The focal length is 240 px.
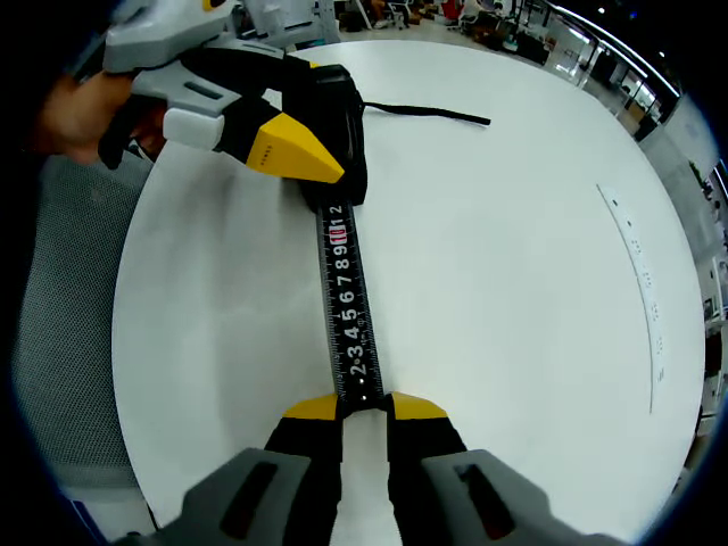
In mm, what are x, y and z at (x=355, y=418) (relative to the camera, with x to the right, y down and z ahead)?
(-5, 79, 122)

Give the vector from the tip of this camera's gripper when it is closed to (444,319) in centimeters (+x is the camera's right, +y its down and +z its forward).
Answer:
(4.4, -3.9, 1.2)

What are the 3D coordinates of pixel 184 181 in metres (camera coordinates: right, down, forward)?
(-0.197, -0.109, 0.193)

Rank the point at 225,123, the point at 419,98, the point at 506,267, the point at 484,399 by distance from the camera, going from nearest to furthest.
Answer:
the point at 225,123, the point at 484,399, the point at 506,267, the point at 419,98

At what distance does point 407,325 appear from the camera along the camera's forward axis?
0.452 feet

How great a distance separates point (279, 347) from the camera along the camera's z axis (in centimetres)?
13.6

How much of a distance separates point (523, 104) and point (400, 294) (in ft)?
1.163

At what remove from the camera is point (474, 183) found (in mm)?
169

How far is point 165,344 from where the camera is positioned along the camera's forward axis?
13.8cm

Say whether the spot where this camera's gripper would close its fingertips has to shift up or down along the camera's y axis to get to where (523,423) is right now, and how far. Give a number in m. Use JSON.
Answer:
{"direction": "down", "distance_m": 0.033}

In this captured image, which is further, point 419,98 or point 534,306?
point 419,98

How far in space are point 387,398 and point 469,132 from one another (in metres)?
0.242

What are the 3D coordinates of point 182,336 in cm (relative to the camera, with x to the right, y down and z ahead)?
(-13.7, 4.2, 14.0)

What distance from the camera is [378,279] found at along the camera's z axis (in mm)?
147

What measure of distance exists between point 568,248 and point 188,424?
1.094 ft

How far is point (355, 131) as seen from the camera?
11.4 cm

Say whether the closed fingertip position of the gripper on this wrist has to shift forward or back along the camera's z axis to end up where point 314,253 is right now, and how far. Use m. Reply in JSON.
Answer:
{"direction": "forward", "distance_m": 0.030}

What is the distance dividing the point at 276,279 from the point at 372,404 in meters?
0.097

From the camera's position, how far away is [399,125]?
195 mm

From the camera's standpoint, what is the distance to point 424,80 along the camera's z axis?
233mm

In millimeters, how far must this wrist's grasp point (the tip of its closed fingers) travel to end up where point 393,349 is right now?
26

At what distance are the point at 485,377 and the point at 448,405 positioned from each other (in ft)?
0.093

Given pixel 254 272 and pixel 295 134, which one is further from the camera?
pixel 254 272

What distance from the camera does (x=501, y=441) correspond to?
110 millimetres

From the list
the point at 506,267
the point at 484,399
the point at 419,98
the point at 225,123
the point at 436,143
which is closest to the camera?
the point at 225,123

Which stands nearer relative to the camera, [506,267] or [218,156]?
[506,267]
